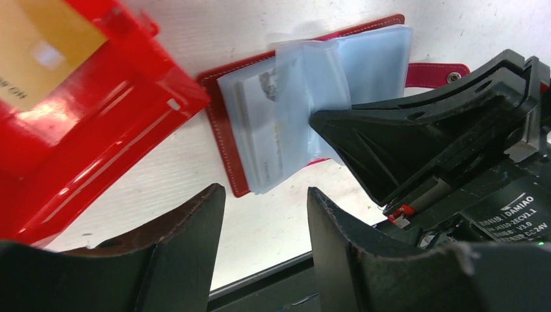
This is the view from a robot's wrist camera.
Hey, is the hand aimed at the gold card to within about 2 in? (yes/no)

No.

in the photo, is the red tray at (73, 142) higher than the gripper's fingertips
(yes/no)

Yes.

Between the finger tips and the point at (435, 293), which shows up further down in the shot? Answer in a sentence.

In the shot, the point at (435, 293) appears further down.

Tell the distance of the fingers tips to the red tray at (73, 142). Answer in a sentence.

The fingertips are 4.1 in from the red tray at (73, 142).

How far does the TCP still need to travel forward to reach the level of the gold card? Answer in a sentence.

That'd be 1.3 in.

